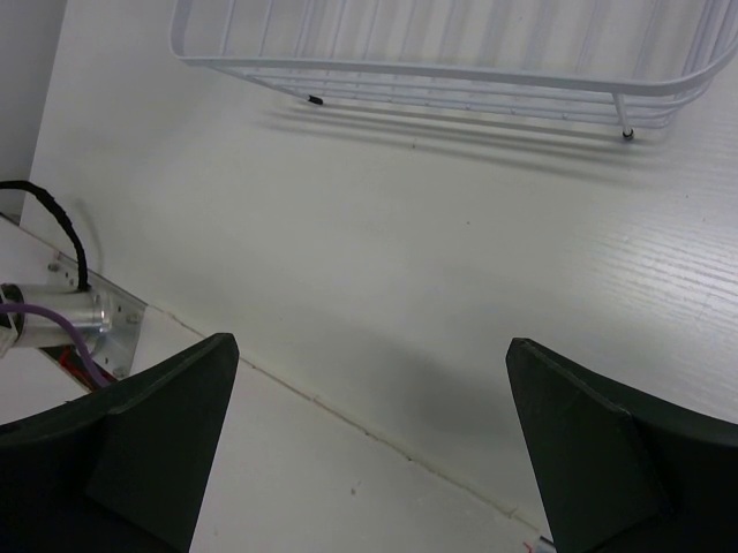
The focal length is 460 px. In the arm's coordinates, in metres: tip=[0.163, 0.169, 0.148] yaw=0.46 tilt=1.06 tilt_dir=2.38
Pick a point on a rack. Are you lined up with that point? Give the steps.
Rack: at (605, 62)
Spot straight below the gripper: (502, 339)
Gap right in the picture ~ 0.068 m
Gap up in the picture ~ 0.159 m
Picture right, in the arm's axes = (cos(yaw), sin(yaw)) = (cos(0.46), sin(0.46)) = (0.896, 0.444)
Picture up, in the arm's axes = (-sin(yaw), cos(yaw)) = (-0.444, 0.896)
Move = gap right * picture right + gap up * picture up = 0.068 * (0.896, 0.444) + 0.159 * (-0.444, 0.896) = (-0.010, 0.173) m
Target = tip + move = (0.163, 0.169) + (-0.010, 0.173) = (0.153, 0.342) m
Distance to move = sqrt((-0.010)**2 + 0.173**2) = 0.173 m
Lined up (within 0.02 m)? 0.173 >= 0.02, so no
